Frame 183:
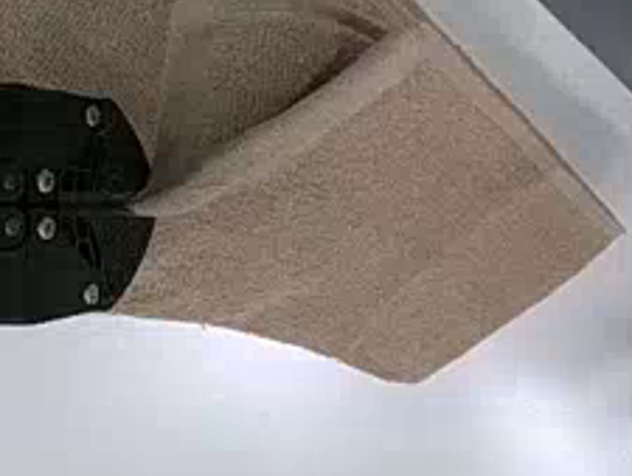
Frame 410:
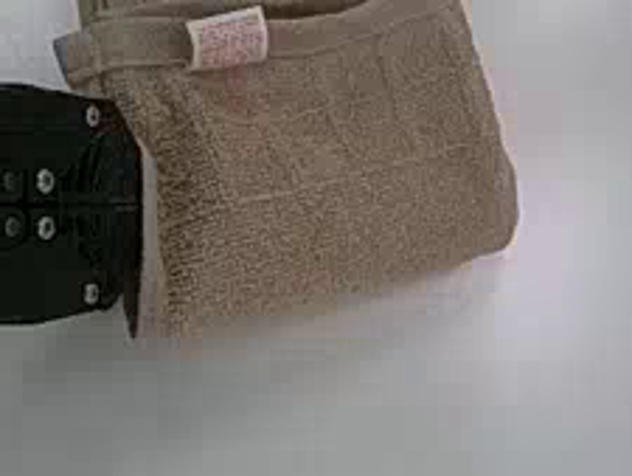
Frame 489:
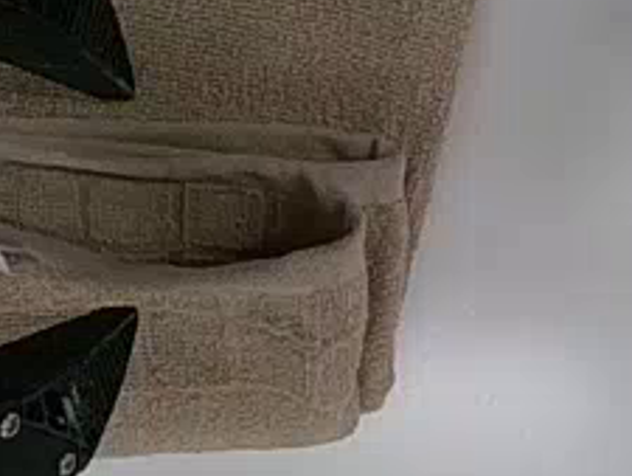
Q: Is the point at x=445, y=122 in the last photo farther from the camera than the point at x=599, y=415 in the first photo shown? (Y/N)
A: N
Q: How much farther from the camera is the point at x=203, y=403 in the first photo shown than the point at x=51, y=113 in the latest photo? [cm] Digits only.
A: 19
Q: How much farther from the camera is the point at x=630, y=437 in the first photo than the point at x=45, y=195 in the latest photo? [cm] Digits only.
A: 35
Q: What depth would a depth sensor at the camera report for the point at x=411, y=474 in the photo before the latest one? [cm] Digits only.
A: 25
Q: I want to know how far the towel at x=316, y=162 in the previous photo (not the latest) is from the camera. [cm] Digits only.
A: 24
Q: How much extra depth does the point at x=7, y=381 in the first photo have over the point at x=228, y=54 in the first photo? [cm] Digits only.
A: 14
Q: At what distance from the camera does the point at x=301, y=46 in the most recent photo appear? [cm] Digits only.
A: 22
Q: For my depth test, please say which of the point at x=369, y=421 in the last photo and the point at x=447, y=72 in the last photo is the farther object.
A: point at x=369, y=421 in the last photo
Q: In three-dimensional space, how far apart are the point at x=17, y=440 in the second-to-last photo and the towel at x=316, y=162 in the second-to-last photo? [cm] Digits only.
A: 14
